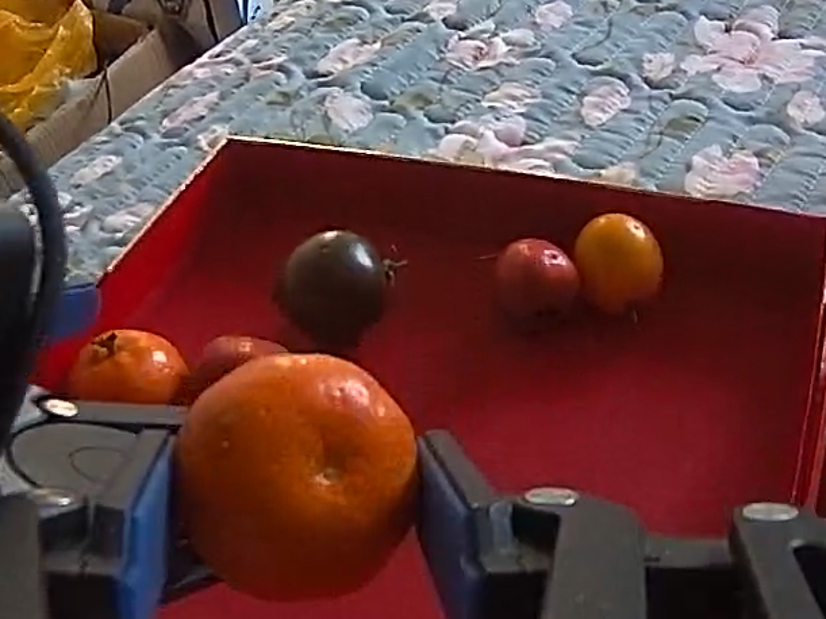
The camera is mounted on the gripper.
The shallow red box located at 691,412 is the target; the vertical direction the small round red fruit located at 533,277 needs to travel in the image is down.
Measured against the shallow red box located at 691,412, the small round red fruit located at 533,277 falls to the left in the image.
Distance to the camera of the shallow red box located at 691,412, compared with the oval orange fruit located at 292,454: farther.
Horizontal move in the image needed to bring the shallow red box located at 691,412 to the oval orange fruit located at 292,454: left.
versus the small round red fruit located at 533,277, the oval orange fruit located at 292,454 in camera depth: closer
